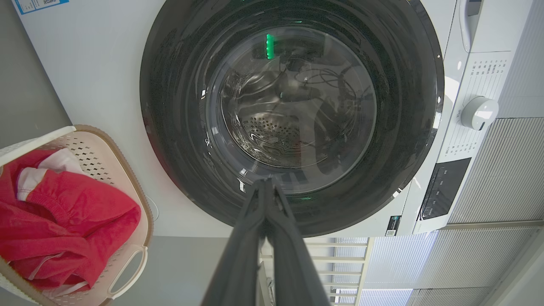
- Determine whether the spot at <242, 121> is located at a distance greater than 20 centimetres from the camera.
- yes
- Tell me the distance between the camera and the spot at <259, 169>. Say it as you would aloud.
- forty-two centimetres
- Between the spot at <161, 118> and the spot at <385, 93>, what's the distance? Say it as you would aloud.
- thirty-five centimetres
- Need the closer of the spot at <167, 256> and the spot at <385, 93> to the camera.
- the spot at <385, 93>
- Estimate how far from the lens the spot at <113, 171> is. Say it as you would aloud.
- thirty-nine centimetres
